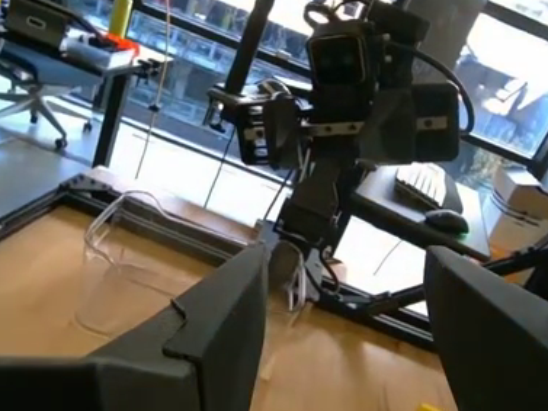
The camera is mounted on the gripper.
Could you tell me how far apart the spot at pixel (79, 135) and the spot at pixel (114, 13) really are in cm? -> 108 cm
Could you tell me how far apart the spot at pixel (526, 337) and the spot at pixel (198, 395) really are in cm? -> 5 cm
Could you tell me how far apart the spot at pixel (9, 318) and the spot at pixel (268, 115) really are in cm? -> 36 cm
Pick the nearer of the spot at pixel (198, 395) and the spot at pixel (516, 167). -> The spot at pixel (198, 395)
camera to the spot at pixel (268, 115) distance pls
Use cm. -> 42 cm
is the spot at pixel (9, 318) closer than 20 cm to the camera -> No
